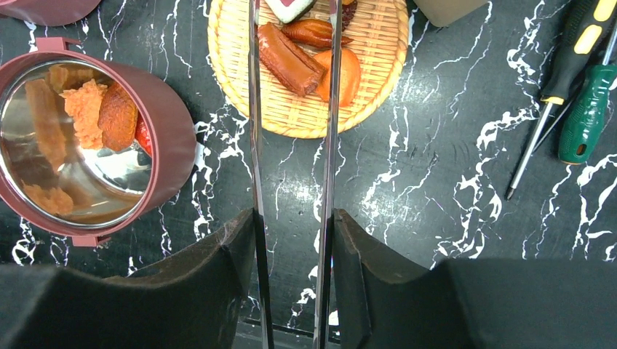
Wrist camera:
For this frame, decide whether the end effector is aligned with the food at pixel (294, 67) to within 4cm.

Yes.

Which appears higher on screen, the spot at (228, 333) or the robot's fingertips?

The robot's fingertips.

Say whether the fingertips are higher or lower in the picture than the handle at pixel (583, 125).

Lower.

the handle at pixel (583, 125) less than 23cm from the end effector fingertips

No.

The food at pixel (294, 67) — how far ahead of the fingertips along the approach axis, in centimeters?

~16cm.

